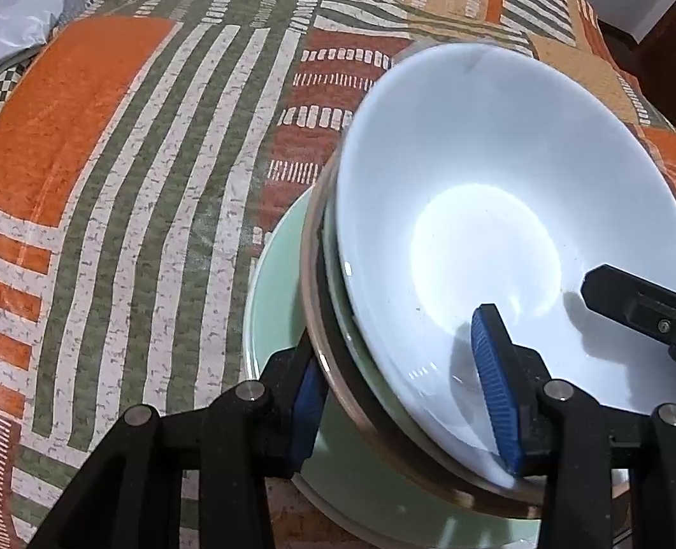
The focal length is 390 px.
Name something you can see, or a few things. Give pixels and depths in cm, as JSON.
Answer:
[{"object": "brown-rimmed plate", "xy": [343, 380], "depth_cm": 8.5}, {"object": "white bowl", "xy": [508, 227], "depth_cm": 14.2}]

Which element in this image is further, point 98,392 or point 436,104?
point 98,392

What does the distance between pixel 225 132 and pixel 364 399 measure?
16.9cm

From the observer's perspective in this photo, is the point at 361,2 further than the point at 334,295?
Yes

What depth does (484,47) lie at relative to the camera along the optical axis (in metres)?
0.109

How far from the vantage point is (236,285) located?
0.167 m

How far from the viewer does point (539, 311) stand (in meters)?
0.136

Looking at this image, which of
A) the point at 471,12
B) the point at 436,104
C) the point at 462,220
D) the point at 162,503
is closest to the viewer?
the point at 162,503

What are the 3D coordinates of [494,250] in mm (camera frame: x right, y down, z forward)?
(58, -8, 138)

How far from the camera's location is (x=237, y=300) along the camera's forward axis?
0.165 metres

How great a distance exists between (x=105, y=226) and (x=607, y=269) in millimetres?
220

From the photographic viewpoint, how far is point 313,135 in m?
0.198

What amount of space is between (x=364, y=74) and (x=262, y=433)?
8.73 inches

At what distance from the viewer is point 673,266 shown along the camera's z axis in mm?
114

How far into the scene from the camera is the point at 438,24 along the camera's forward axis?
0.912ft

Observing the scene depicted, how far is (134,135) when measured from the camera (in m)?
0.191

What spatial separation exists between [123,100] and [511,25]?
41.1 cm

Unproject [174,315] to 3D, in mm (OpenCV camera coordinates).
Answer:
(-72, 20, 161)
